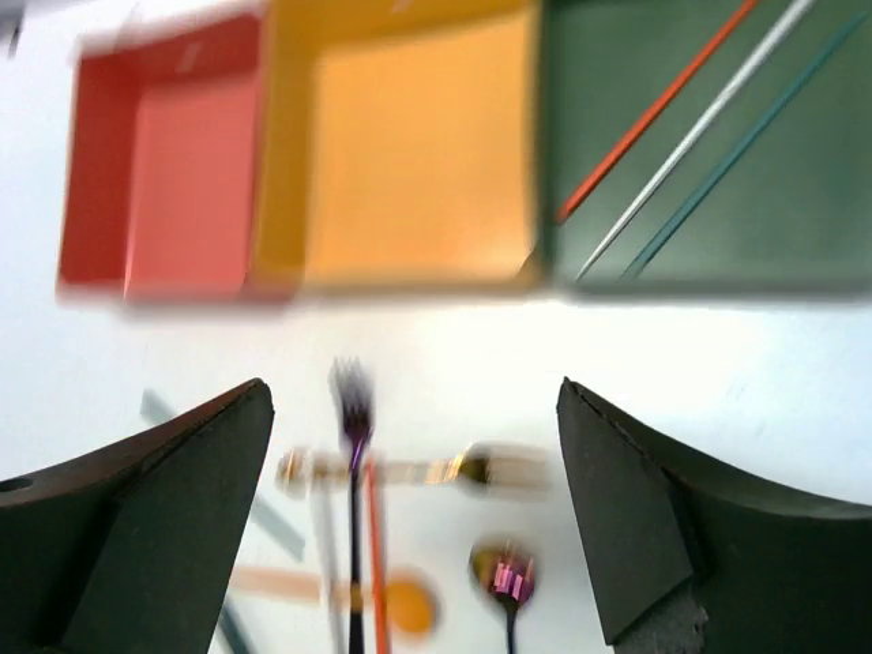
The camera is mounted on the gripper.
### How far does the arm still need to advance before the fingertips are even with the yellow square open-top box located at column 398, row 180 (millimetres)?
246

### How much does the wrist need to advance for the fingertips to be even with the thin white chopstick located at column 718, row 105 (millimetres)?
222

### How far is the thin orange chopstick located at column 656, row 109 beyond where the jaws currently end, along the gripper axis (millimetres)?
231

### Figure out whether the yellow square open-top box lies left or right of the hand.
left

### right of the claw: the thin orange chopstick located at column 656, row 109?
yep

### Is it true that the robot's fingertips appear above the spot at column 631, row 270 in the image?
nope

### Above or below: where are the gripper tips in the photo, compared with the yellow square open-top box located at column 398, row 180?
below

